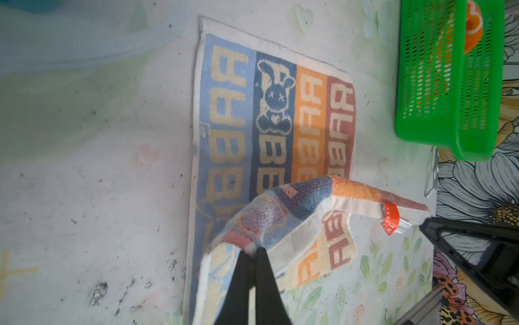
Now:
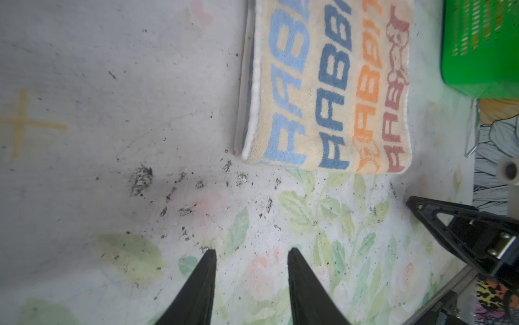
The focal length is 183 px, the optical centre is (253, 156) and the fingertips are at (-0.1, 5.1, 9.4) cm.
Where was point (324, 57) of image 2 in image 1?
[264, 149]
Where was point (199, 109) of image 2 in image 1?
[148, 226]
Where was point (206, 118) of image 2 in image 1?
[153, 232]
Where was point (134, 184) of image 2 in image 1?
[92, 297]
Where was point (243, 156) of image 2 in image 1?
[187, 255]
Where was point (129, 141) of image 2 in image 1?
[88, 266]
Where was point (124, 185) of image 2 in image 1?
[84, 300]
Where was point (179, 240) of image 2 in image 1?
out of view
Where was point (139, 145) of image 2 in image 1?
[96, 267]
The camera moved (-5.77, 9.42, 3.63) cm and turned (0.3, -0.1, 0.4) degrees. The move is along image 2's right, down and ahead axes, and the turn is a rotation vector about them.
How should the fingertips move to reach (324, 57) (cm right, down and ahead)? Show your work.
Same point in image 1: (264, 149)
Lens distortion: small
Without the rotation = (264, 149) rotated by (-0.3, 0.1, -0.4) degrees = (264, 150)
Parallax in y = 150 − 57 = 93 px
Pixels from centre = 150 − 156 = -6 px
Depth = (focal length × move down − pixels from centre × move ahead) / parallax = (183 × 9.42 − (-6) × 3.63) / 93 = (1723.86 − (-21.78)) / 93 = 1745.64 / 93 = 18.8 cm
Right of the camera ≈ 7.3 cm
Down from the camera ≈ -9.6 cm
Offset = (right, down, depth) − fingertips = (7.3, -9.6, 18.8) − (-0.1, 5.1, 9.4) = (7.4, -14.7, 9.4) cm
Would the fingertips close on that exact spot? no
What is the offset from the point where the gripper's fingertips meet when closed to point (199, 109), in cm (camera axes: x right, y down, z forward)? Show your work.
Same point in image 1: (148, 226)
Lens distortion: small
Without the rotation = (148, 226) rotated by (-0.3, 0.1, -0.4) degrees = (149, 228)
Parallax in y = 228 − 109 = 119 px
Pixels from centre = 228 − 156 = 72 px
Depth = (focal length × move down − pixels from centre × move ahead) / parallax = (183 × 9.42 − 72 × 3.63) / 119 = (1723.86 − 261.36) / 119 = 1462.5 / 119 = 12.3 cm
Right of the camera ≈ -3.6 cm
Down from the camera ≈ -3.0 cm
Offset = (right, down, depth) − fingertips = (-3.6, -3.0, 12.3) − (-0.1, 5.1, 9.4) = (-3.5, -8.1, 2.9) cm
Would the fingertips close on that exact spot? no
